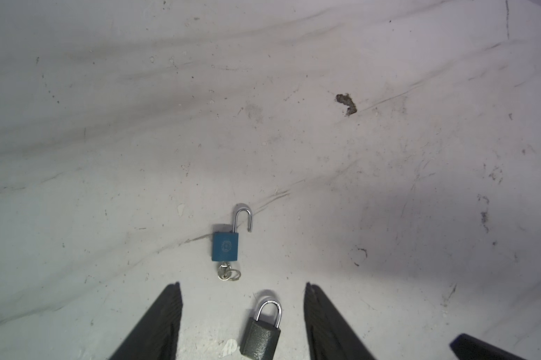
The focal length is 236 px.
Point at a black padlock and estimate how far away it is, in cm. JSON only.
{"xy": [260, 336], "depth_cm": 22.0}
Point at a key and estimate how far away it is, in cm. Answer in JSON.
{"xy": [226, 273], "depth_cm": 22.7}
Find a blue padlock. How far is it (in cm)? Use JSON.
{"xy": [225, 245], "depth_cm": 22.3}
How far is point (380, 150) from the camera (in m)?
0.296
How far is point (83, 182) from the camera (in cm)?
20.8
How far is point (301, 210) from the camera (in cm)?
25.8
